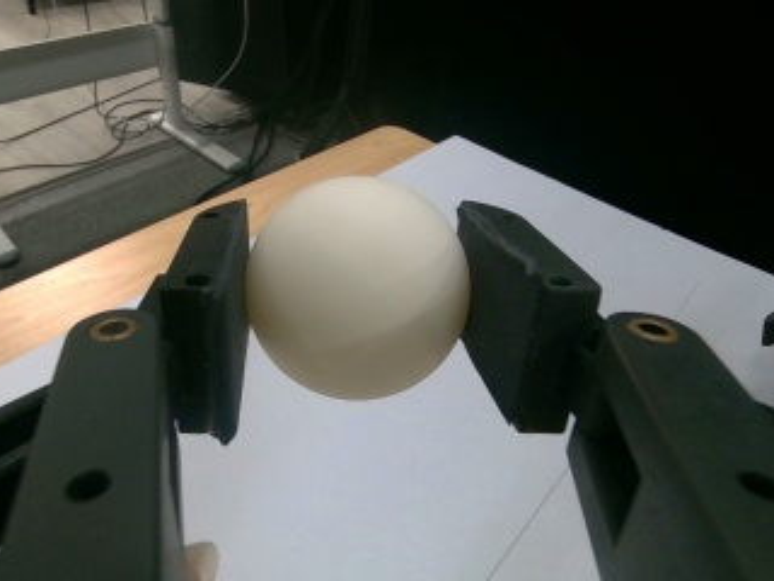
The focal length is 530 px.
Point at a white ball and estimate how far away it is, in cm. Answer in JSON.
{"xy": [356, 291], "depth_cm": 9.7}
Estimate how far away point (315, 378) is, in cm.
10.3
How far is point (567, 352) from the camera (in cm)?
8.4
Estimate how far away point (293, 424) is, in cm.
32.7
